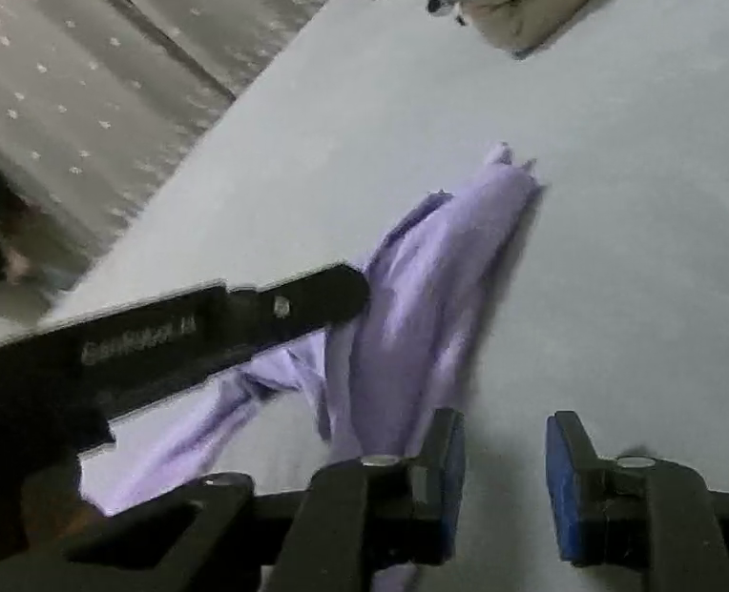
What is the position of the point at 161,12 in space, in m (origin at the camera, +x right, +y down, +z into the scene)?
(-0.821, -1.065, 2.516)

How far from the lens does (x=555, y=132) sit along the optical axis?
305 millimetres

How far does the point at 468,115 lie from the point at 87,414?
11.65 inches

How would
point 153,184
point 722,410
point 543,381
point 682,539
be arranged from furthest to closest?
point 153,184 → point 543,381 → point 722,410 → point 682,539

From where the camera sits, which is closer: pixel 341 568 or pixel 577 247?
pixel 341 568

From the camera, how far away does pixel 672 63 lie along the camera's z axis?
0.841 ft

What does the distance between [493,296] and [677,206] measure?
0.263 feet

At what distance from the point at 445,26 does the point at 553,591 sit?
524 mm

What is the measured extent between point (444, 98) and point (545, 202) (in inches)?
8.30

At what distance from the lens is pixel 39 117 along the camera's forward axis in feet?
8.896

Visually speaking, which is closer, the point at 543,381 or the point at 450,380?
the point at 543,381

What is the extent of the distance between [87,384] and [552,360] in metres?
0.136

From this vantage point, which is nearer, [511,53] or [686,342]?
[686,342]

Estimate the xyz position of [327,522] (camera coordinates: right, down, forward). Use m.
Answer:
(-0.005, 0.028, 0.084)

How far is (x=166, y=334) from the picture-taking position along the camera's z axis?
18.5 centimetres

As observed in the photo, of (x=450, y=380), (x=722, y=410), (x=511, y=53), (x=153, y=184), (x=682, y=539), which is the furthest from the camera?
(x=153, y=184)

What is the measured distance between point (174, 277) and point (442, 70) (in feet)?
1.481

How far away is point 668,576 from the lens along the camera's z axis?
6.5 centimetres

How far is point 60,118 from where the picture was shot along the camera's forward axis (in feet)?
8.913

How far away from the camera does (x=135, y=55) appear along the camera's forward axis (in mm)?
2601

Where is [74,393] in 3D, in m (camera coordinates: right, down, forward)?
(-0.076, 0.025, 0.171)

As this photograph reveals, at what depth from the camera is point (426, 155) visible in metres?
0.421

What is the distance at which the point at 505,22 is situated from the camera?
0.391 metres
